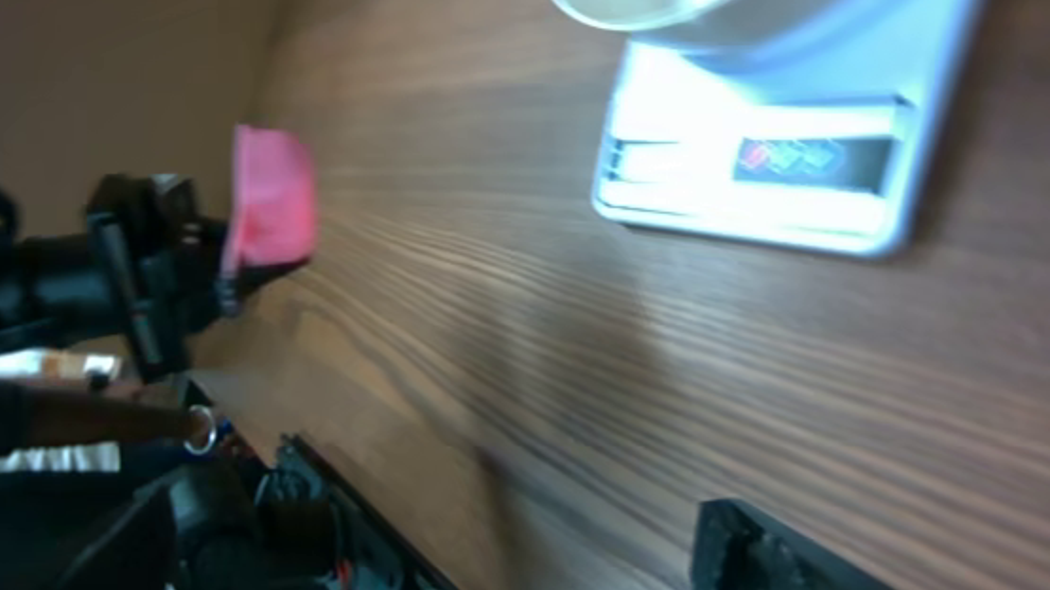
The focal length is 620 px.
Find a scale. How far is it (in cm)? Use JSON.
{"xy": [767, 144], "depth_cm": 27.9}
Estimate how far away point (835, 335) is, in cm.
26.3
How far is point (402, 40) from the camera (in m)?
0.601
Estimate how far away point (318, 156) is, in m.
0.700
